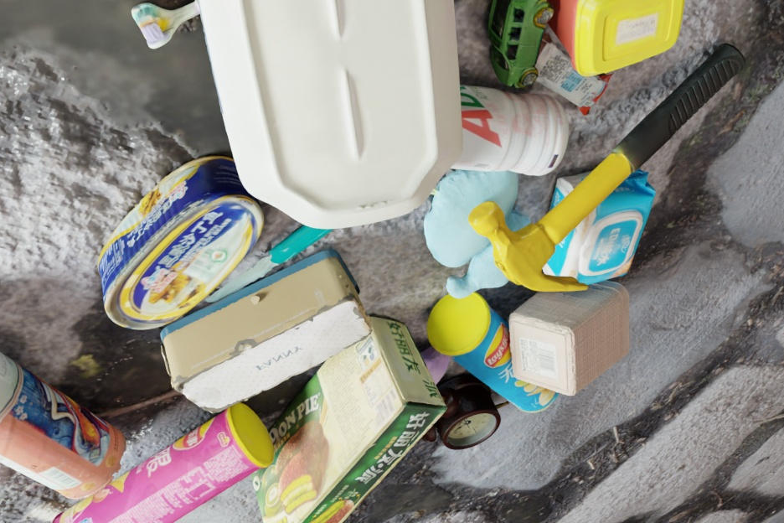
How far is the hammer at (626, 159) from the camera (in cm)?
69.6
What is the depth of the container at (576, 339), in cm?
81.5
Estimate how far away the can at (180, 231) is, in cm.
58.4
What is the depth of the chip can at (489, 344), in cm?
85.9
